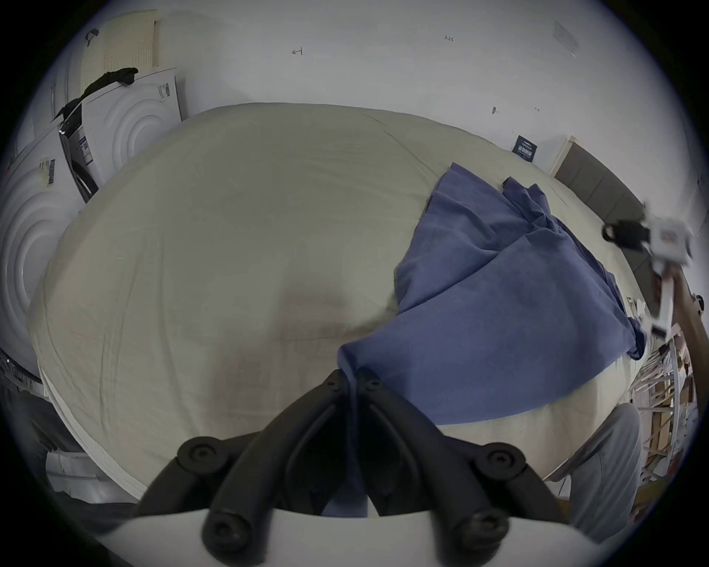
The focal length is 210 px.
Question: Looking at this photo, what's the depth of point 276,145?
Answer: about 12.0 in

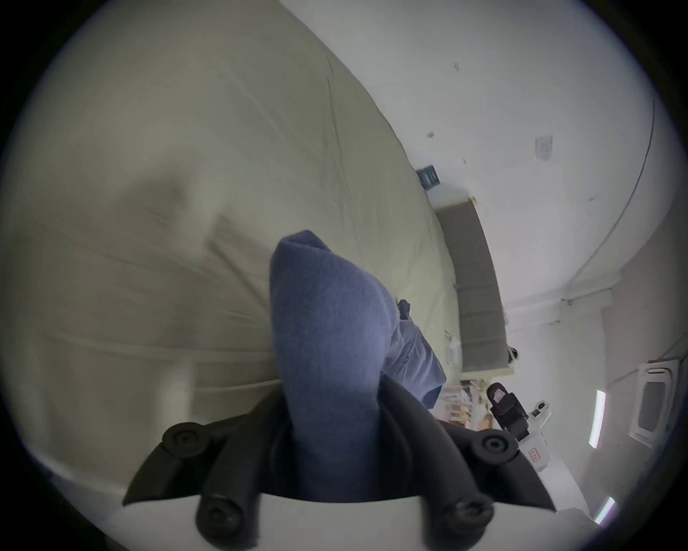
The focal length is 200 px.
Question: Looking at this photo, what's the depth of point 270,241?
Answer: about 5.8 in

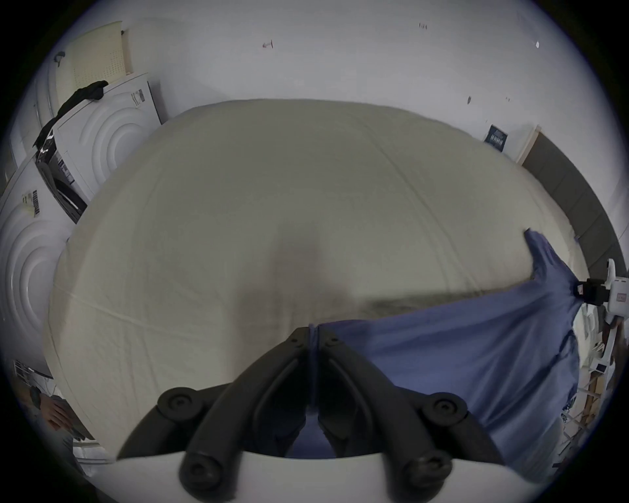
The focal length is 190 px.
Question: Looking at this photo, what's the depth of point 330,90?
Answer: about 24.2 in

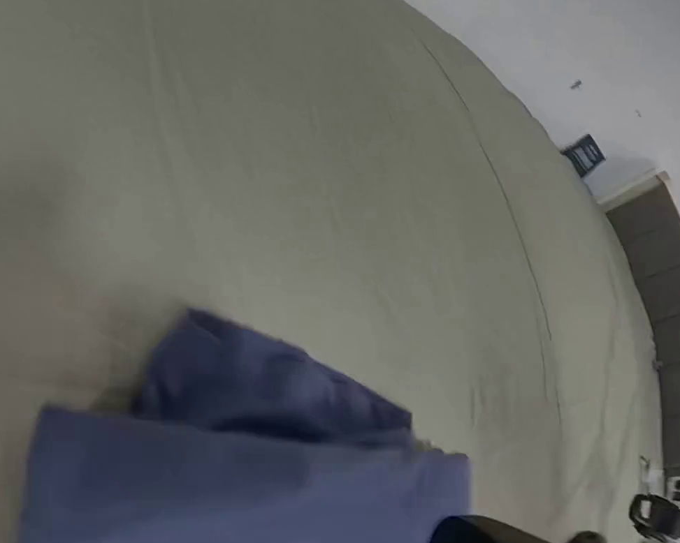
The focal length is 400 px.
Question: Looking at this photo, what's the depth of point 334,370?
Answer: about 8.4 in

